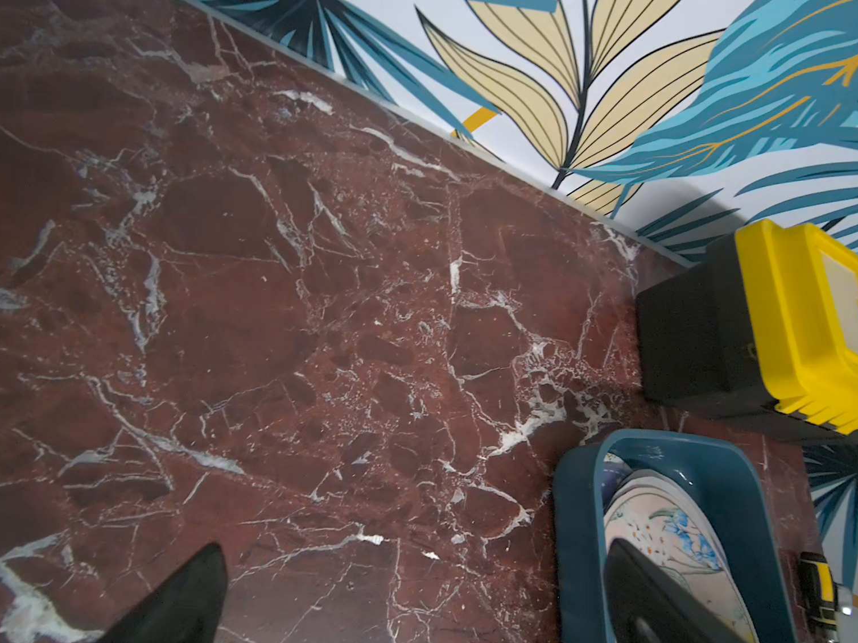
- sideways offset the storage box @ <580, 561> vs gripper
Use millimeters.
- 138 millimeters to the right
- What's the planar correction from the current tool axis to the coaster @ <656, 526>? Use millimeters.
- 242 millimeters to the right / 241 millimeters down
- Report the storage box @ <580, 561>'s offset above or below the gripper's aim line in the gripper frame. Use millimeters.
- 211 millimeters down
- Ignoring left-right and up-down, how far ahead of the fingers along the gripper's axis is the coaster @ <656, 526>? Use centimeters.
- 19.9 centimeters
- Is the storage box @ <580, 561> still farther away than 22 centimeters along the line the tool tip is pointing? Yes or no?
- No
